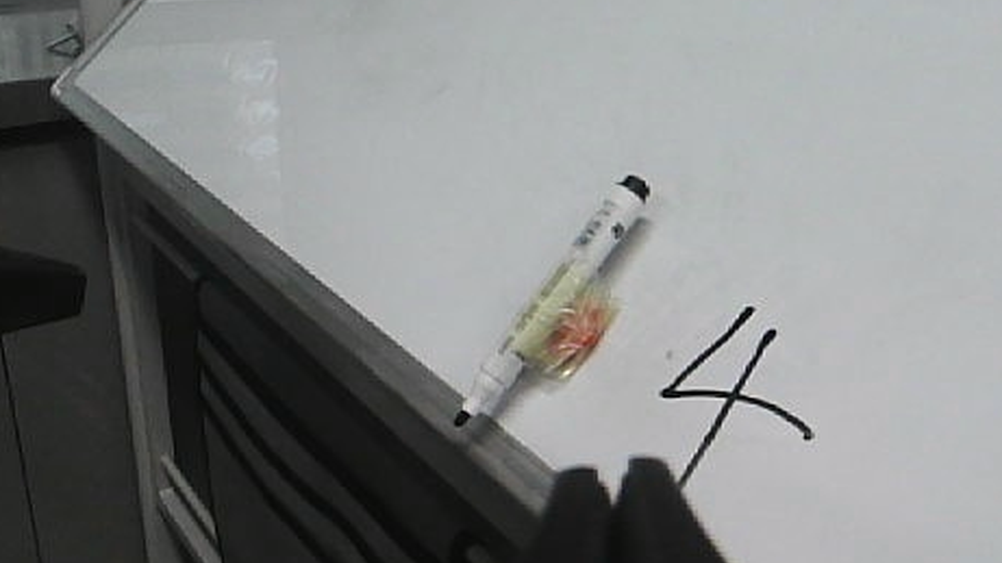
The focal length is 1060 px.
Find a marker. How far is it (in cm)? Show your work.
Location: (622, 207)
Edge pixels: (460, 425), (643, 179)
Size in pixels = sqrt((643 - 460)**2 + (425 - 179)**2) = 307 px
True size ~ 13.1 cm
Depth = focal length * true size / size in pixels = 1060 * 13.1 / 307 = 45.2 cm
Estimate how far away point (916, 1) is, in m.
0.459
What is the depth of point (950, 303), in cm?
37.9
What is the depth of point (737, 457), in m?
0.391
